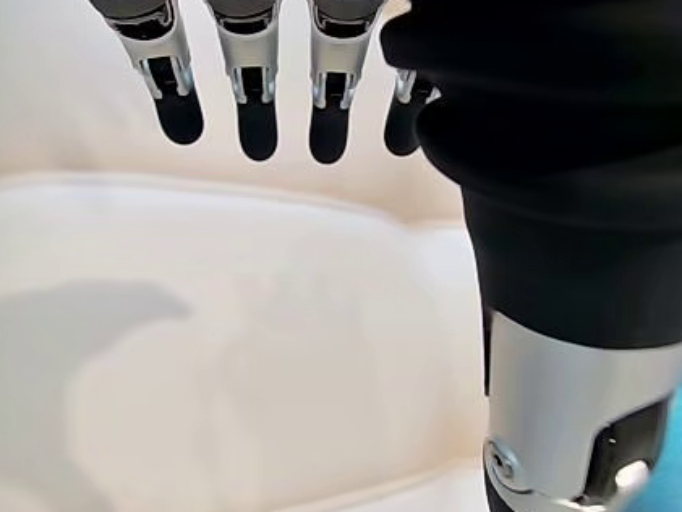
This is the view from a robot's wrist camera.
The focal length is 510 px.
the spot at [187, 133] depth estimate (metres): 0.17
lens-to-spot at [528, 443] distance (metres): 0.08
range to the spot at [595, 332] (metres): 0.06
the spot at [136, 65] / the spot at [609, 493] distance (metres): 0.14
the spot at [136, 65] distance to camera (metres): 0.13
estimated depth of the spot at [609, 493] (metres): 0.08
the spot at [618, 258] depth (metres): 0.06
